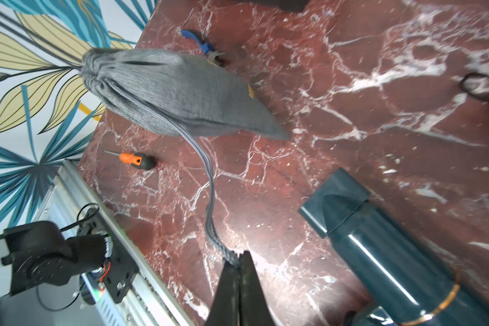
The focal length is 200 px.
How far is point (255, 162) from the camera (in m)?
0.309
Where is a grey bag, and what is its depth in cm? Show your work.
Position in the image: (194, 92)
Edges: (182, 126), (189, 55)
Span in pixels = √((189 - 182)² + (126 - 55)²) = 71 px
True span ≈ 7.0 cm
Distance from the camera = focal length × true span / span in pixels = 200 × 7.0 / 71 = 19.7 cm
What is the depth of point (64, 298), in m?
0.433
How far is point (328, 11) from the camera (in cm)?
30.7
